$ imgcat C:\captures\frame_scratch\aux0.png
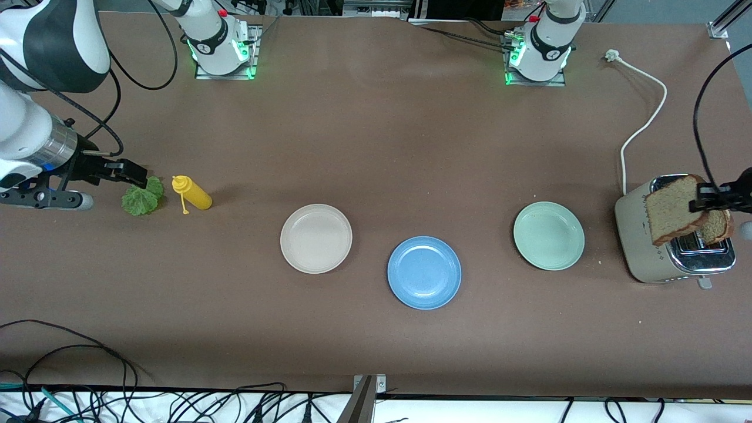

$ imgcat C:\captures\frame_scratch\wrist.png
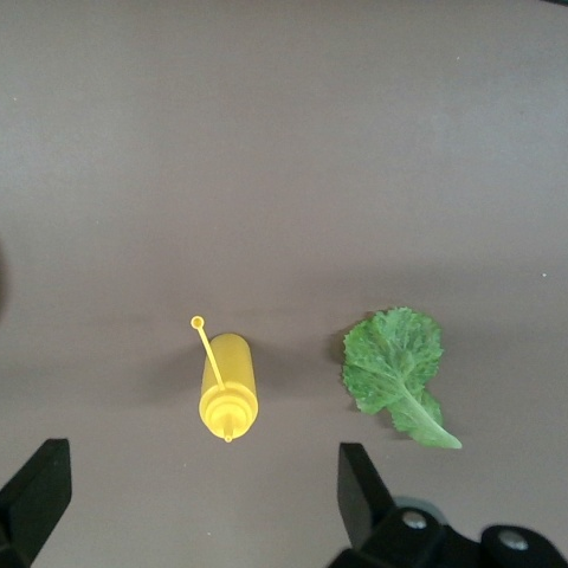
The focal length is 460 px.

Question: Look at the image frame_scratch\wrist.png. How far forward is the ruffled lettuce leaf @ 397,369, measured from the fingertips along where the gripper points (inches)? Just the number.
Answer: 12.6

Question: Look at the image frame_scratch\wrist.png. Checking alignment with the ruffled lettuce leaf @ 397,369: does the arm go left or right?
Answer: right

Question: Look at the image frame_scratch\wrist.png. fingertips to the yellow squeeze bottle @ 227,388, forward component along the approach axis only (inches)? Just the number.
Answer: 7.9

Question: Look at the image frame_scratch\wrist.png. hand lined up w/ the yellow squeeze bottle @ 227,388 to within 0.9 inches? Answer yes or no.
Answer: No

